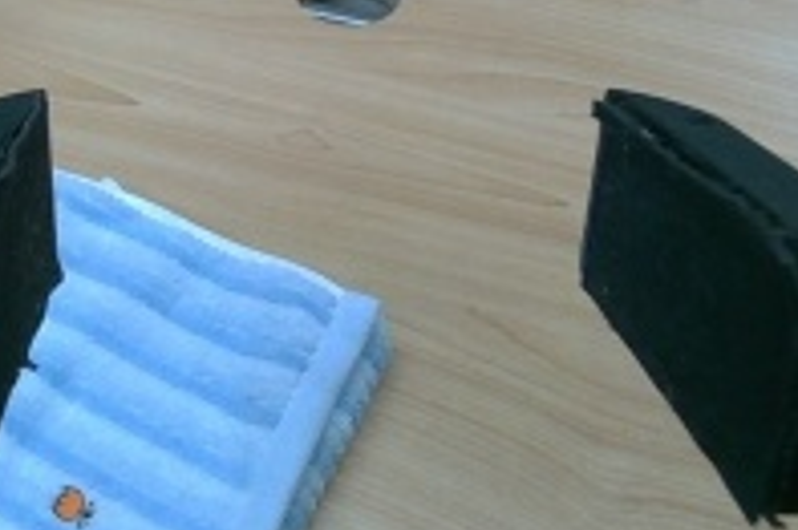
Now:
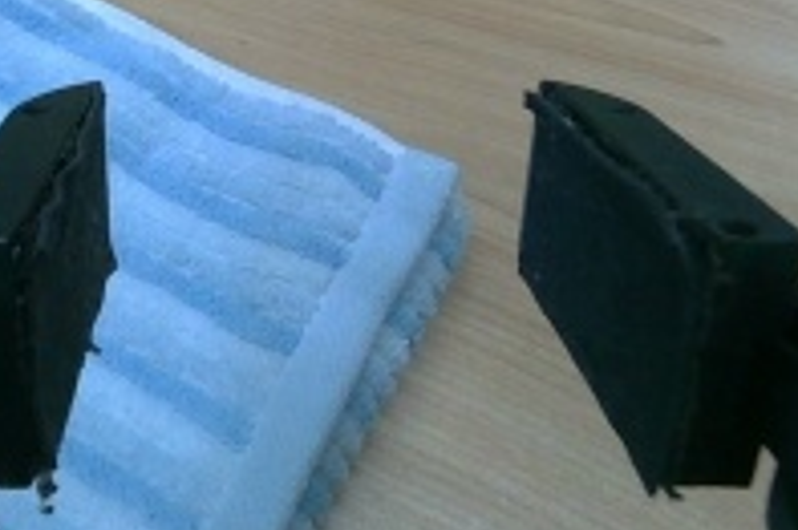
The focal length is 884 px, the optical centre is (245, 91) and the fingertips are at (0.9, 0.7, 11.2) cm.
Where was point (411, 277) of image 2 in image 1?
[351, 375]
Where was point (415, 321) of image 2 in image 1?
[355, 406]
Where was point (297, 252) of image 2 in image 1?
[277, 362]
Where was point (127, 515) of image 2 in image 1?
out of view
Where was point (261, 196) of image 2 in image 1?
[253, 327]
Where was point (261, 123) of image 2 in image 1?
[250, 277]
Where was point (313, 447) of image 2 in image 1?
[289, 487]
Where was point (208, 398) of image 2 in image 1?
[222, 459]
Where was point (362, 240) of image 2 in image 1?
[318, 353]
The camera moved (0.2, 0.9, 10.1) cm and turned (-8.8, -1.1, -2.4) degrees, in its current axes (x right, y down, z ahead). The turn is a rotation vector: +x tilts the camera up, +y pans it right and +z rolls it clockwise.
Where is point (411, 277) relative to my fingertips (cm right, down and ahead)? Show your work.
Same point in image 1: (351, 375)
Lens distortion: small
With the camera's turn undone = (351, 375) rotated by (8.8, 1.1, 2.4) degrees = (355, 236)
Shift in x = 355 − 411 = -56 px
Pixels from centre = 355 − 245 = 110 px
Depth = (focal length × move right − pixels from centre × move ahead) ÷ shift = (884 × 0.2 − 110 × 10.1) ÷ (-56) = (176.8 − 1111) ÷ (-56) = -934.2 ÷ (-56) = 16.7 cm
Right of the camera = (x − centre x) × depth ÷ focal length = (411 − 245) × 16.7 ÷ 884 = 3.1 cm
Down from the camera = (y − centre y) × depth ÷ focal length = (277 − 91) × 16.7 ÷ 884 = 3.5 cm
From the fingertips = (right, down, depth) − fingertips = (3.1, 3.5, 16.7) − (0.9, 0.7, 11.2) = (2.2, 2.8, 5.5) cm
Between the fingers? no
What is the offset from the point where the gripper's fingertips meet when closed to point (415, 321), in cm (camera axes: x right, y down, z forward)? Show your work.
Same point in image 1: (355, 406)
Lens distortion: small
With the camera's turn undone = (355, 406) rotated by (8.8, 1.1, 2.4) degrees = (357, 265)
Shift in x = 357 − 415 = -58 px
Pixels from centre = 357 − 245 = 112 px
Depth = (focal length × move right − pixels from centre × move ahead) ÷ shift = (884 × 0.2 − 112 × 10.1) ÷ (-58) = (176.8 − 1131.2) ÷ (-58) = -954.4 ÷ (-58) = 16.5 cm
Right of the camera = (x − centre x) × depth ÷ focal length = (415 − 245) × 16.5 ÷ 884 = 3.2 cm
Down from the camera = (y − centre y) × depth ÷ focal length = (321 − 91) × 16.5 ÷ 884 = 4.3 cm
From the fingertips = (right, down, depth) − fingertips = (3.2, 4.3, 16.5) − (0.9, 0.7, 11.2) = (2.3, 3.6, 5.3) cm
Between the fingers? no
